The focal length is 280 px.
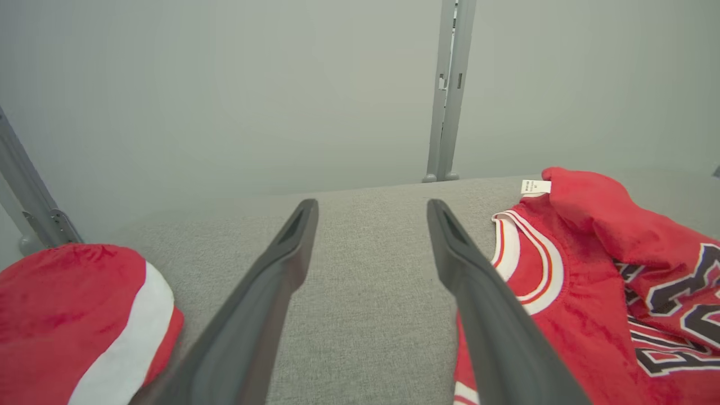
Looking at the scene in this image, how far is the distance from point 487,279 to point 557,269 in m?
0.234

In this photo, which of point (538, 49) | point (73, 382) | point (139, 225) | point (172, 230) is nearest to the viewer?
point (73, 382)

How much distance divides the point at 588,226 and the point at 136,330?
386mm

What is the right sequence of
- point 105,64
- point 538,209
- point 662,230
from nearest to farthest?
point 662,230 < point 538,209 < point 105,64

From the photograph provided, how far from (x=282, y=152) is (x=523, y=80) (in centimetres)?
62.6

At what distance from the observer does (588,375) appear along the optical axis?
0.168 meters

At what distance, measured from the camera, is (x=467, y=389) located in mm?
168

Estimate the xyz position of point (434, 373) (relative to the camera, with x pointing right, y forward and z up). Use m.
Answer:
(0.051, 0.185, -0.122)

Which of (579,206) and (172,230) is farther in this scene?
(172,230)

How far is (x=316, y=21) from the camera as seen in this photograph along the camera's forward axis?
555mm

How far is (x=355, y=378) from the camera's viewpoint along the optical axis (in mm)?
184

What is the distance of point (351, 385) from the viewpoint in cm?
18.0

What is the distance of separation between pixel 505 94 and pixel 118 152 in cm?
94.4

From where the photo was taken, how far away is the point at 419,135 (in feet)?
2.319

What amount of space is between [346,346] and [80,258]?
0.270 m

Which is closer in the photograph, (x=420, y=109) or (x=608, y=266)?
(x=608, y=266)

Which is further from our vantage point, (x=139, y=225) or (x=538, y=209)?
(x=139, y=225)

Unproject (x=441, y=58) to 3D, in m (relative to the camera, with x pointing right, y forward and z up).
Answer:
(0.190, 0.627, 0.316)

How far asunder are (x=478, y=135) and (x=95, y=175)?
966 mm

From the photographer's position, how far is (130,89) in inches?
22.09

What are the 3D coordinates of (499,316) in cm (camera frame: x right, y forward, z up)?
(3.2, 6.3, -2.8)

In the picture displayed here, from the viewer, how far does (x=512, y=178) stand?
0.463 m

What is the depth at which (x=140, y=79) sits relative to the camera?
1.818ft
